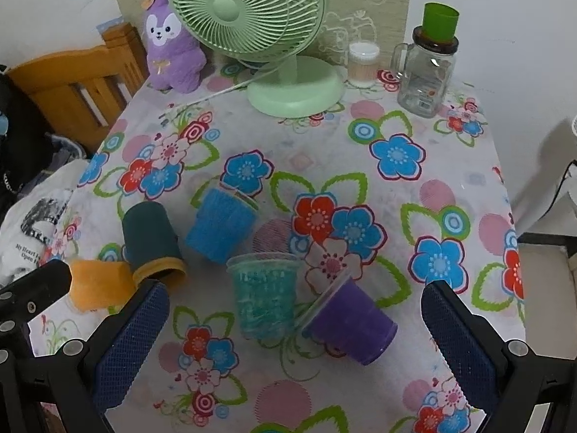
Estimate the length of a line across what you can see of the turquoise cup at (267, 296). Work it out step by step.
True span ≈ 5.9 cm
Edge pixels: (234, 296), (295, 296)
Span in the image = 295 - 234 = 61 px
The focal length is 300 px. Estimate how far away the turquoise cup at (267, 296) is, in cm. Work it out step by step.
Distance from the camera = focal length × true span / span in the image = 300 × 5.9 / 61 = 29.0 cm
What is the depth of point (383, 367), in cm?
27.2
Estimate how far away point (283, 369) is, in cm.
28.1
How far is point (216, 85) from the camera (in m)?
0.560
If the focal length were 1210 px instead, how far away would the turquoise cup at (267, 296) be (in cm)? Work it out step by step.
Distance from the camera = focal length × true span / span in the image = 1210 × 5.9 / 61 = 117.0 cm
